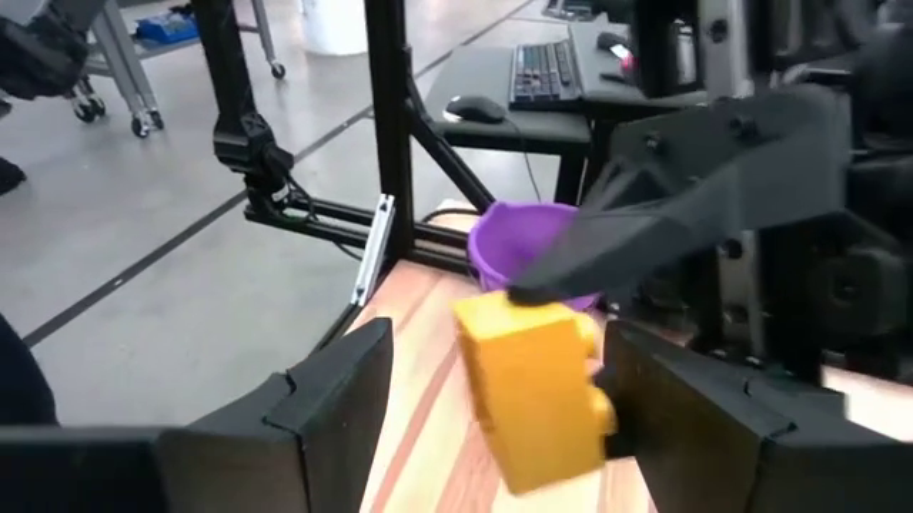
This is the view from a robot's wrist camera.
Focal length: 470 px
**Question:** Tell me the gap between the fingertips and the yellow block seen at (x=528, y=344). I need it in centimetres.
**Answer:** 2.3 centimetres.

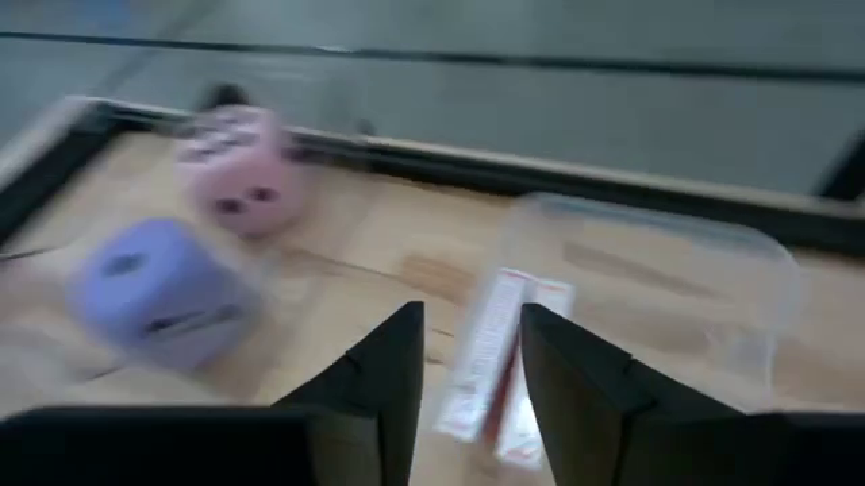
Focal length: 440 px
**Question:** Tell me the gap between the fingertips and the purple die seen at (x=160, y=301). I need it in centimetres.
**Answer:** 24.2 centimetres.

